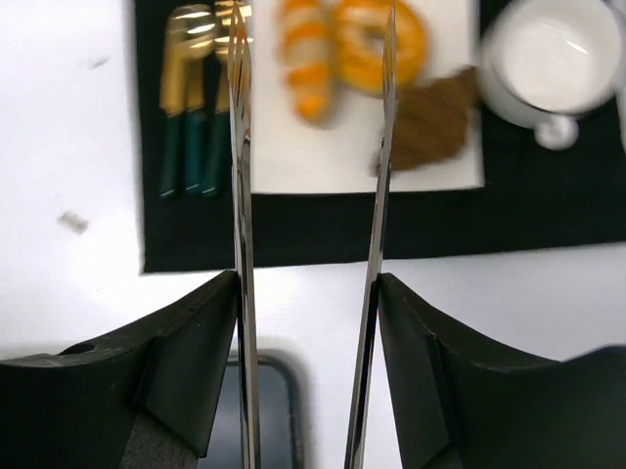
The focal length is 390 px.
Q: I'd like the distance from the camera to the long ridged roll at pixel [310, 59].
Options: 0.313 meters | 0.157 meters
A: 0.313 meters
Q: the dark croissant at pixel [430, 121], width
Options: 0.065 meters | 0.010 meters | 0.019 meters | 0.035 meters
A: 0.065 meters
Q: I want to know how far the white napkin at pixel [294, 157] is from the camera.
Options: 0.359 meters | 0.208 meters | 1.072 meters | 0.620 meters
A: 0.359 meters
